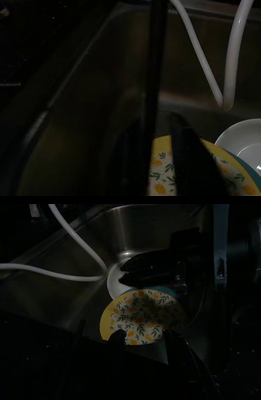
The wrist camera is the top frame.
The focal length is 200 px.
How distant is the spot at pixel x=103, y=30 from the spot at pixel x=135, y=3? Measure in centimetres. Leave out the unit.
8.7

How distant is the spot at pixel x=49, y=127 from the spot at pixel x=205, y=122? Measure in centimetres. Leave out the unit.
29.7

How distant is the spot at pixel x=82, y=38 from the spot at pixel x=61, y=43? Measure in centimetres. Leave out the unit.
3.4

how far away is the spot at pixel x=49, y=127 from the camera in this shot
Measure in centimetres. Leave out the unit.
16.4

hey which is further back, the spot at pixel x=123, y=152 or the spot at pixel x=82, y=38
spot at pixel x=82, y=38

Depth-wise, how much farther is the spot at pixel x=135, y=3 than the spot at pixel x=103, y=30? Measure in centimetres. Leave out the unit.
4.7

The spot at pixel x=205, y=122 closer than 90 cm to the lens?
Yep

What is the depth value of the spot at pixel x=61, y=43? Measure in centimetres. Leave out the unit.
18.6

